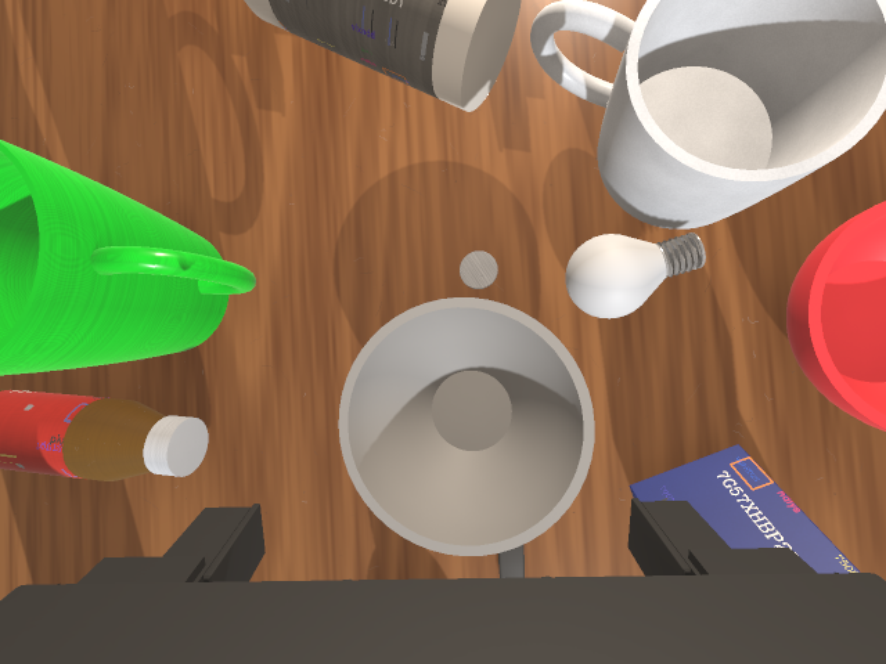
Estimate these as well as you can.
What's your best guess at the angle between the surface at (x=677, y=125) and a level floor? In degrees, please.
0°

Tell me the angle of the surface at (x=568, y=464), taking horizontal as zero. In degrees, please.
69°

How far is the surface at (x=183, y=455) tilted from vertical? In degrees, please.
0°

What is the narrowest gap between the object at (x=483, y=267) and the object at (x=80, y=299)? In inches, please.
4 in

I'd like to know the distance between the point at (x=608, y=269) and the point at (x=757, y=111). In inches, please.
4 in

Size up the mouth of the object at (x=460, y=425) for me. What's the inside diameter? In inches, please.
4 in

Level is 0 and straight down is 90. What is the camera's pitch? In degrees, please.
81°

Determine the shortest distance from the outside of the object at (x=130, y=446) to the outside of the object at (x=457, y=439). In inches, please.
4 in

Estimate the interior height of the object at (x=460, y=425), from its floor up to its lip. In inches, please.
2 in

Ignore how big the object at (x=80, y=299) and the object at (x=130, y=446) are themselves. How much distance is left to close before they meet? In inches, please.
1 in

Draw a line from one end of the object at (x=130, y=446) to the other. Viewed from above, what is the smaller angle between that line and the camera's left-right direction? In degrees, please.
3°

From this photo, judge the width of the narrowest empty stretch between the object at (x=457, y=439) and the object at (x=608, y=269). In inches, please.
1 in

